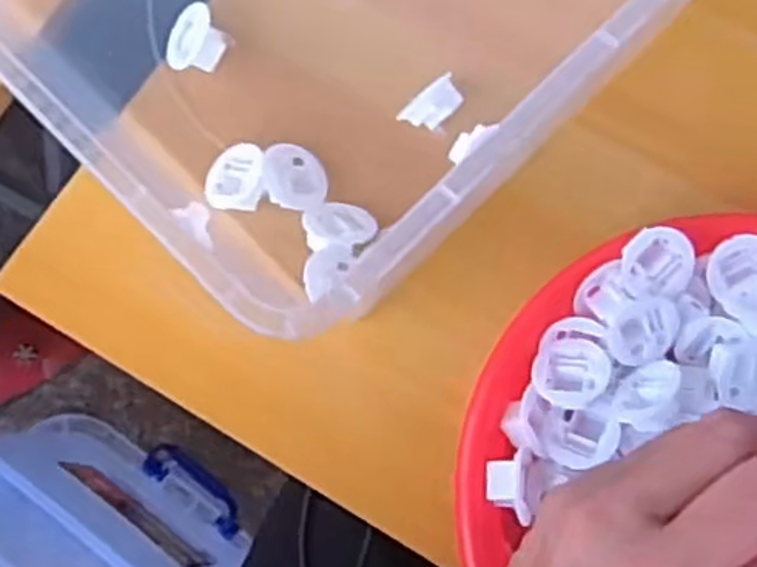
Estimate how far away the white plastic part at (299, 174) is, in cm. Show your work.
Opposite edges: (295, 144), (296, 211)
Real span ≈ 3.0 cm
Apparent span = sqrt((296 - 295)^2 + (211 - 144)^2) = 67 px
Focal length ≈ 940 px
Distance = focal length * real span / apparent span = 940 * 3.0 / 67 = 42.1 cm
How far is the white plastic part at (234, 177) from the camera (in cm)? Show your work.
Opposite edges: (241, 143), (241, 211)
Real span ≈ 3.2 cm
Apparent span = 211 - 143 = 68 px
Distance = focal length * real span / apparent span = 940 * 3.2 / 68 = 44.2 cm
